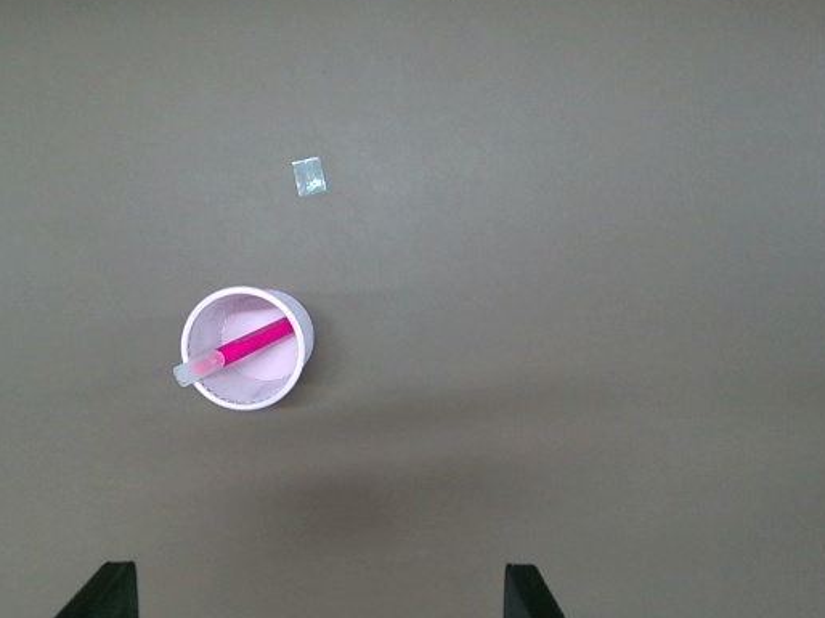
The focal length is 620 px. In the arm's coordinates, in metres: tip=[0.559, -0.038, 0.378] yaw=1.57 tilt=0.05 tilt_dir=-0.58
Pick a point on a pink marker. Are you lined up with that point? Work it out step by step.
Pink marker: at (231, 352)
Spot straight below the gripper: (363, 357)
Gap right in the picture ≈ -0.101 m
Gap up in the picture ≈ 0.013 m
Picture right, in the arm's axes = (cos(yaw), sin(yaw)) = (cos(1.57), sin(1.57)) = (0.001, 1.000)
Picture up, in the arm's axes = (-sin(yaw), cos(yaw)) = (-1.000, 0.001)
Move = gap right × picture right + gap up × picture up = -0.101 × (0.001, 1.000) + 0.013 × (-1.000, 0.001) = (-0.013, -0.101) m
New position = tip + move = (0.559, -0.038) + (-0.013, -0.101) = (0.546, -0.139) m
Length of the move = √((-0.013)² + (-0.101)²) = 0.102 m
Lined up (within 0.02 m)? 0.102 ≥ 0.02, so no
